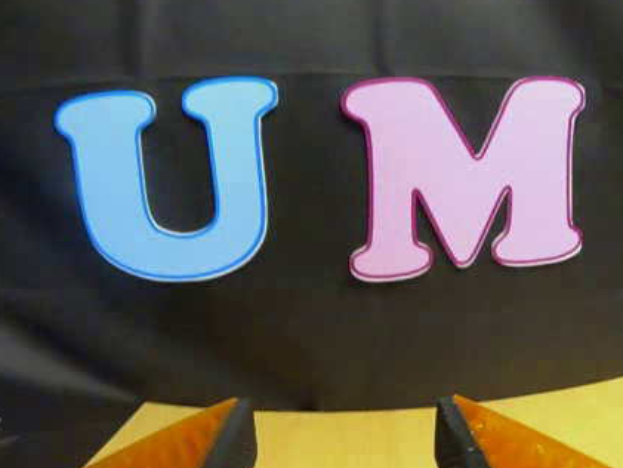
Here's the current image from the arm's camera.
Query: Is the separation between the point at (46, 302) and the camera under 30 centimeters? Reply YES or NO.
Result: NO
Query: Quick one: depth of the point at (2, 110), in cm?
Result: 62.1 centimeters
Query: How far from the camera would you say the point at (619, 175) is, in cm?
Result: 61.0 centimeters
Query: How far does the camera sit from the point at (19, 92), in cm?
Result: 61.6 centimeters
